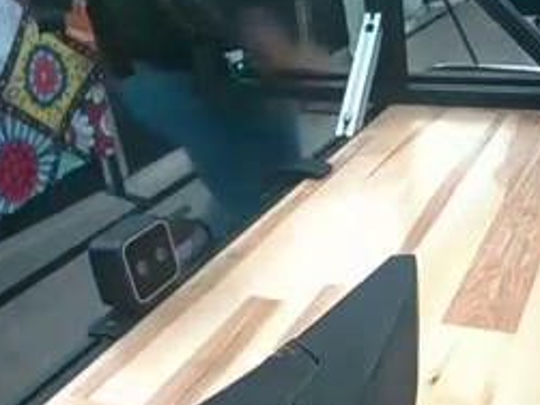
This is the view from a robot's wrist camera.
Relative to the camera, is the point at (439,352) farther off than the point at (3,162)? nope
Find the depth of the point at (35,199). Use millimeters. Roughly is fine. 2557 millimetres
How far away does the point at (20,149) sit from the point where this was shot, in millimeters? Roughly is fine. 2477 millimetres
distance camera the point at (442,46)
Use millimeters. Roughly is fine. 851 millimetres
